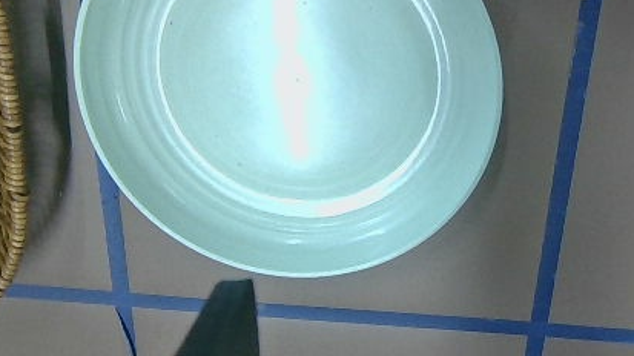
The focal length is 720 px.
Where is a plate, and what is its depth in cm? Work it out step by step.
Location: (289, 69)
Opposite edges: (75, 73), (501, 73)
Apparent span = 501 − 75 = 426 px
Physical span ≈ 19.5 cm
Distance = focal length × physical span / apparent span = 720 × 19.5 / 426 = 33.0 cm
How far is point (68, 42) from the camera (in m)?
0.351
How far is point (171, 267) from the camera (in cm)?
40.1
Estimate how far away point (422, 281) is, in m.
0.398
